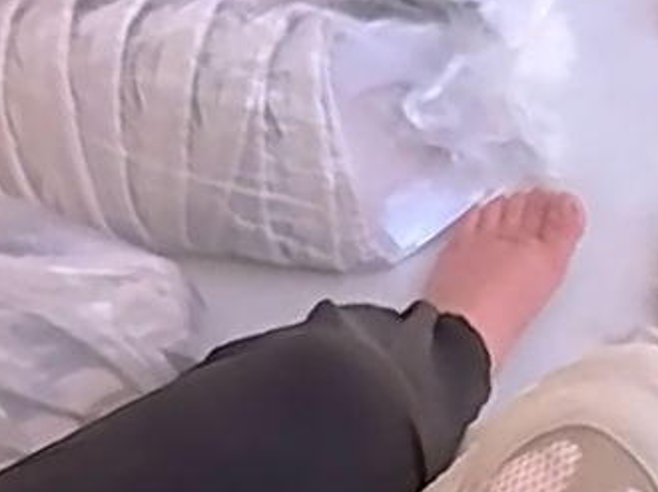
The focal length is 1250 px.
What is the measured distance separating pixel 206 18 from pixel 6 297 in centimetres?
21.5

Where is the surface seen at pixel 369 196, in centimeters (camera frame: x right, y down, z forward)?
(2.8, -3.4, 85.6)

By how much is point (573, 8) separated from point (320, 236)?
0.287 m

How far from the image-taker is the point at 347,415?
0.425m

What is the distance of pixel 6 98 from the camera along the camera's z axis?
792mm

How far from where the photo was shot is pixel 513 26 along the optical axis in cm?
87.3

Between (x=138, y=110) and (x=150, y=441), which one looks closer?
(x=150, y=441)

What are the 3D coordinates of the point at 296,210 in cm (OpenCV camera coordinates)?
(-2.1, -2.3, 81.5)

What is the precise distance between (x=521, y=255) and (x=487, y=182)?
0.260 ft

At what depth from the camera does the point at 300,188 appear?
2.639 ft

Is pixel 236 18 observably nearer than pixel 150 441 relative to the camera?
No

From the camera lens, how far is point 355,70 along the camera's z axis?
2.747 ft

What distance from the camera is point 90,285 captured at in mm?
715

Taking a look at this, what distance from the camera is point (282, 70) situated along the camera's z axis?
0.782m

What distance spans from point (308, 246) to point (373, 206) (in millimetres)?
57

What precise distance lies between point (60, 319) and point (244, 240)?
17.4 centimetres

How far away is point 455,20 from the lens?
2.842 ft

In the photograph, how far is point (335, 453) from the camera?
0.414 metres

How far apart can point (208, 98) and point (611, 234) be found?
30.3cm

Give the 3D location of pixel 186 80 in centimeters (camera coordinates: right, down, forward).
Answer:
(-8.6, -9.9, 77.2)
